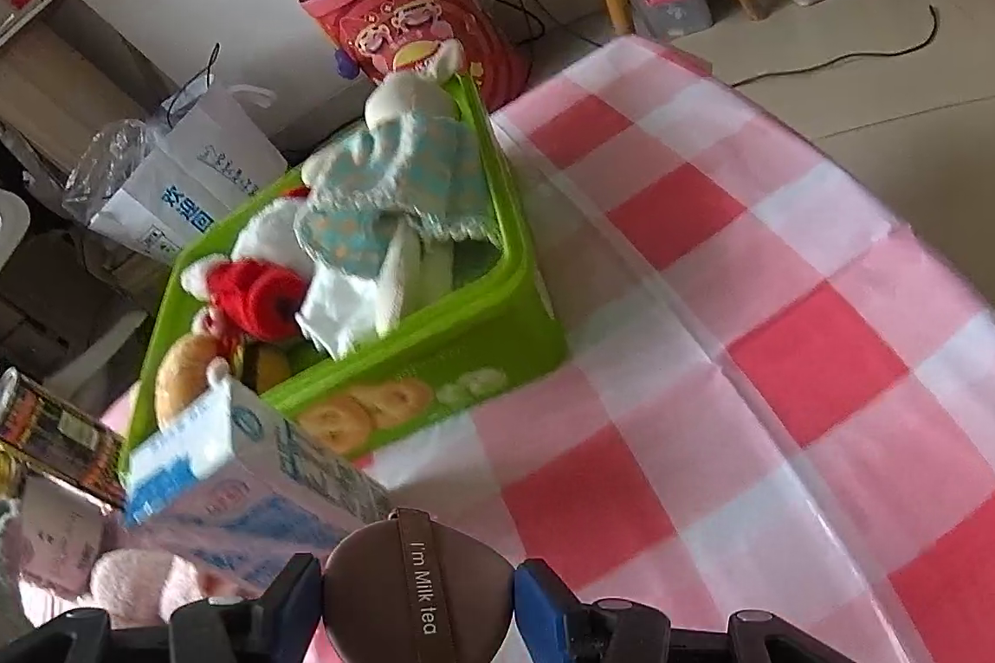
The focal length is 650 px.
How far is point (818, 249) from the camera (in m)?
0.228
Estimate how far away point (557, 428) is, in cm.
26.7
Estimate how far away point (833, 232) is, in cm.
22.7
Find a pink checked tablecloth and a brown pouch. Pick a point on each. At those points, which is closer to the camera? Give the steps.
Pink checked tablecloth: pixel (843, 358), depth ≈ 20.3 cm
Brown pouch: pixel (416, 618), depth ≈ 12.7 cm
Comparison: 12.7 < 20.3
Closer to the camera: brown pouch
